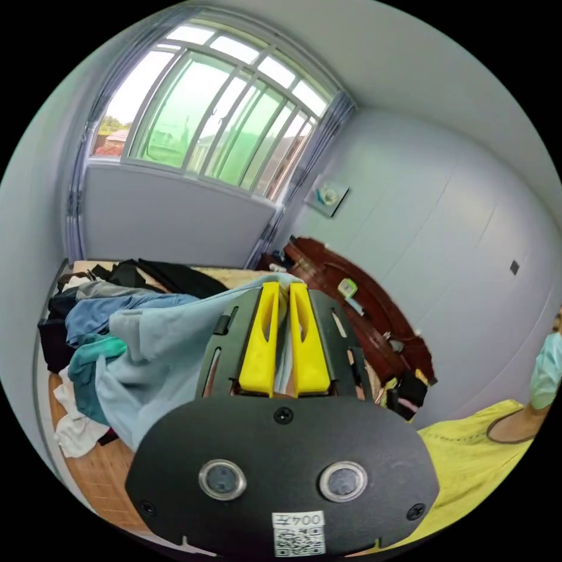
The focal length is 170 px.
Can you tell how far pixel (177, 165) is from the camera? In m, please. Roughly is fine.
1.4

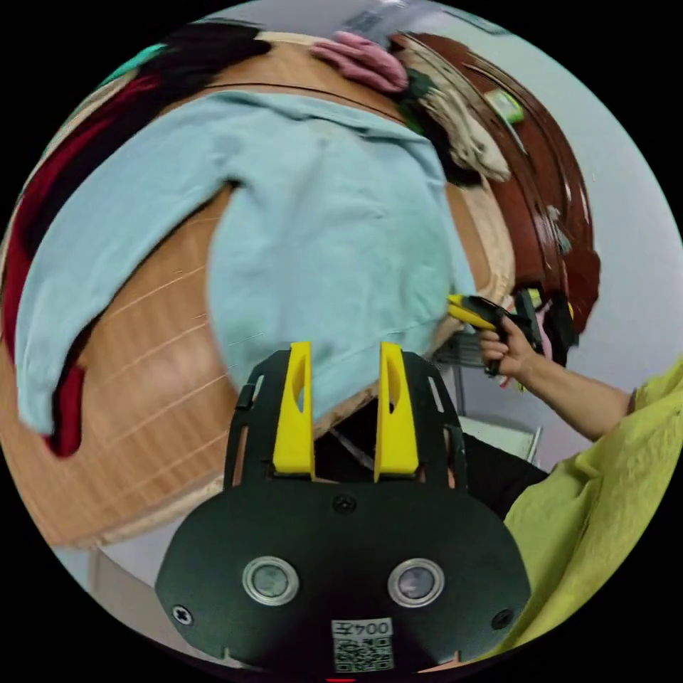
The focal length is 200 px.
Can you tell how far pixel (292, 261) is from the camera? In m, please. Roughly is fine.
0.3

